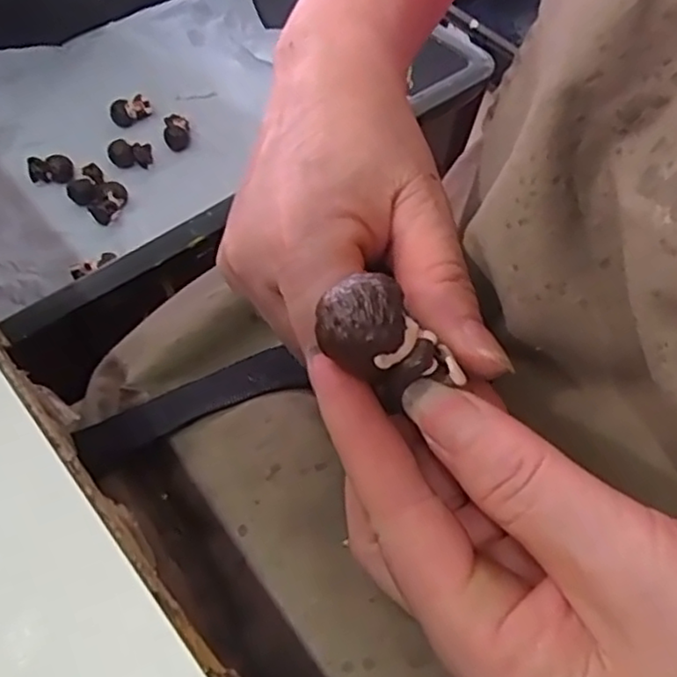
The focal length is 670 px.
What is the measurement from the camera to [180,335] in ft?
0.990

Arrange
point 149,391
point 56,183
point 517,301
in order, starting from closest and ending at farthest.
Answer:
point 517,301 → point 149,391 → point 56,183

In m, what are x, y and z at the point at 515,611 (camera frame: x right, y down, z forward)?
(0.039, 0.060, 0.148)

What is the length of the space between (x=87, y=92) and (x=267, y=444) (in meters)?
0.568

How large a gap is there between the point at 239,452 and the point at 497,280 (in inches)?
4.16

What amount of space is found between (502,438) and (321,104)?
11.9 cm

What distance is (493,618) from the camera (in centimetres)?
14.8

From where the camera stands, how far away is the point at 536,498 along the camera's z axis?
145 mm

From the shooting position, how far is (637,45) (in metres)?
0.140

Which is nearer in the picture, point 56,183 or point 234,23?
point 56,183

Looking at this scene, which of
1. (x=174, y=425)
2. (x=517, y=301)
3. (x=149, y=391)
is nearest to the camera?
(x=517, y=301)

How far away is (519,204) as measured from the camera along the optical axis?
168 millimetres

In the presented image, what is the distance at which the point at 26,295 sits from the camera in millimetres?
542

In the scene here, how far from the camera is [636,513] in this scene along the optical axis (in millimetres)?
139

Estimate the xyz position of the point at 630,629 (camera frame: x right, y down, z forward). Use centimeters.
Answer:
(5.7, 5.7, 13.1)

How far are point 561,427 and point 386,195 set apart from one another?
8.6cm

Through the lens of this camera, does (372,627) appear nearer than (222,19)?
Yes

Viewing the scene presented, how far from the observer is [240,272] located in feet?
0.672

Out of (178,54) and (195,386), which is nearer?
(195,386)

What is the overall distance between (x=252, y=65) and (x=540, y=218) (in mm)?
632

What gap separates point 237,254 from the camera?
0.203 m

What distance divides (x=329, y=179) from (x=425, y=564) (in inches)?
4.25

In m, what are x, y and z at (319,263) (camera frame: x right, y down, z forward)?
(-0.005, -0.021, 0.187)
